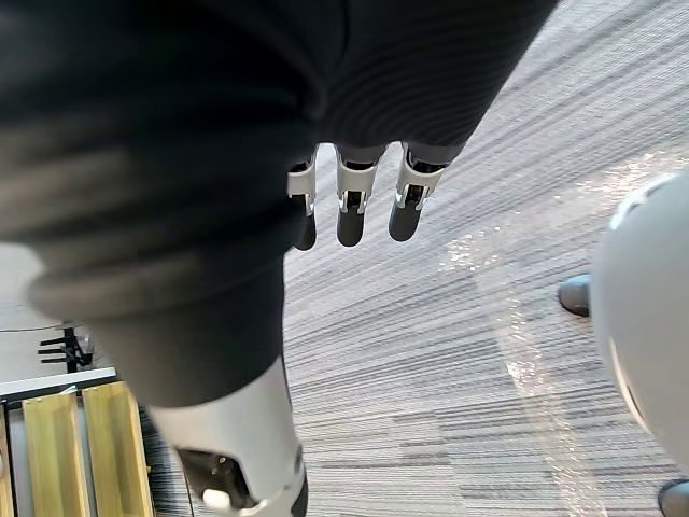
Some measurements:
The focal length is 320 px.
How far away does the spot at (682, 253) sit from the point where this was shot? [cm] Just the number.
Answer:
15.7
What distance separates the spot at (594, 226) from the camera? [cm] Just the number.
Answer:
45.5
Check whether the spot at (447, 339) lies at a greater depth than the spot at (500, 82).
Answer:
yes
Which is more close to camera, the spot at (551, 444) or the spot at (399, 364)?
Answer:
spot at (551, 444)
How far off is the spot at (238, 483) from whoever took this picture? [cm] Just the number.
Answer:
6.4
distance from the spot at (238, 483) to the spot at (399, 364)? [cm] Just the number.
Answer:
63.0
